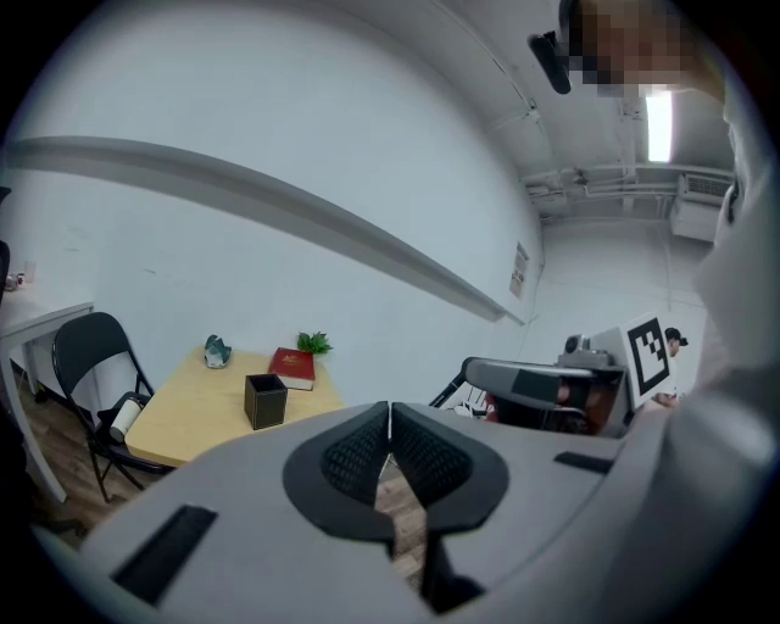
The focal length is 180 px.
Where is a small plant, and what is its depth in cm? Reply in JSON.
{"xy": [313, 344], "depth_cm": 89.5}
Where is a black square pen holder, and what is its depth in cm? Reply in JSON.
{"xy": [263, 399], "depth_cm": 38.7}
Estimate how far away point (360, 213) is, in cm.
77.6
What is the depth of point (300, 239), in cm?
79.7
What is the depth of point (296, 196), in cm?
69.7
